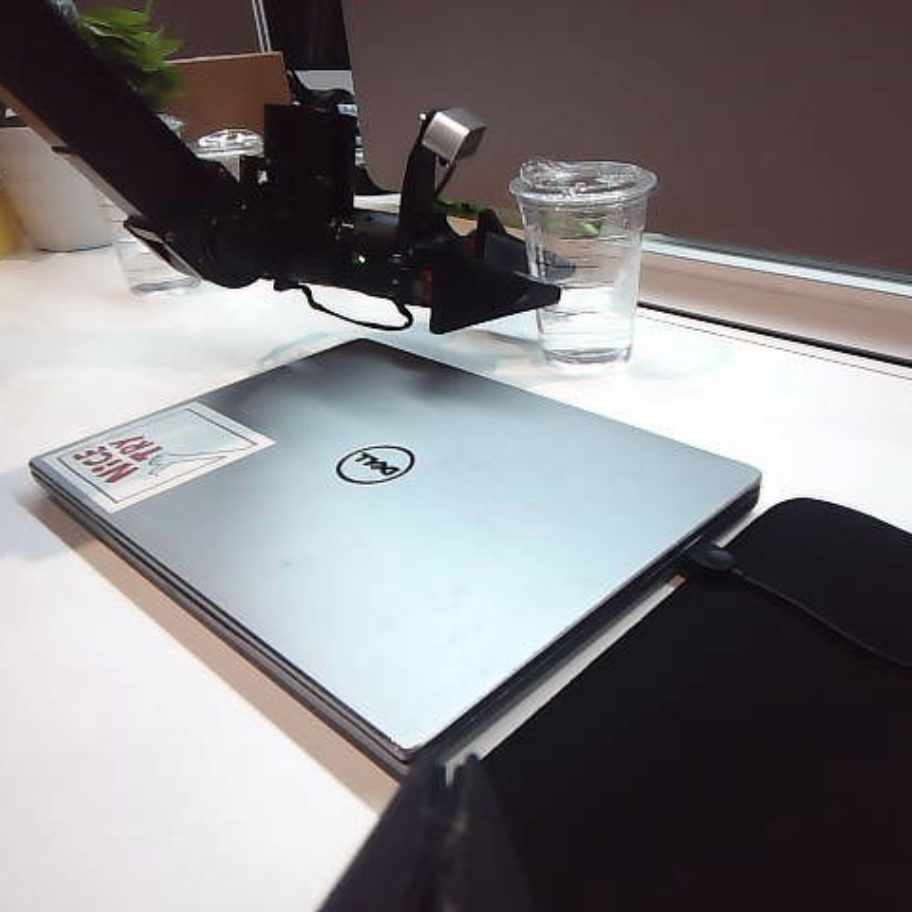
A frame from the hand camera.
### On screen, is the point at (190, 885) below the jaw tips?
yes

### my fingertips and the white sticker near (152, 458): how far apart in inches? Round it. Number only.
16

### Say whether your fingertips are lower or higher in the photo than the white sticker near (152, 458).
lower

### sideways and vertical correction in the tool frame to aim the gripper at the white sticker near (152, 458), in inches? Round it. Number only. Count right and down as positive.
-8, 6

